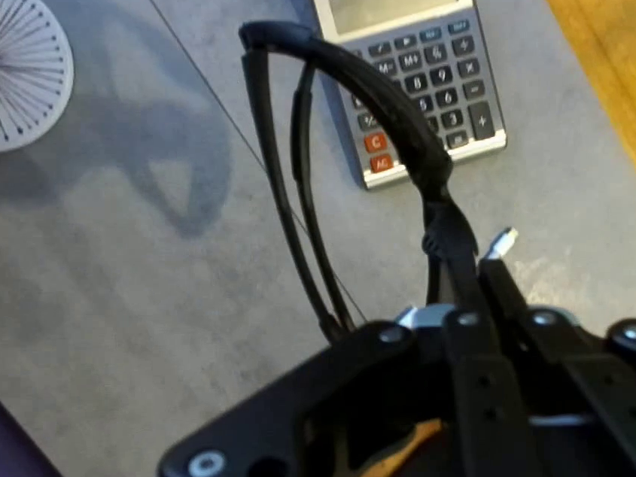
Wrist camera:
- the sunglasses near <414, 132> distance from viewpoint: 16.0 cm
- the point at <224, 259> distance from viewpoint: 37.3 cm
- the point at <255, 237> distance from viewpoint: 37.2 cm
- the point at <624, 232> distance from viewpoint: 38.2 cm
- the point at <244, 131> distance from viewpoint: 36.4 cm
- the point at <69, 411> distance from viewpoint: 37.9 cm
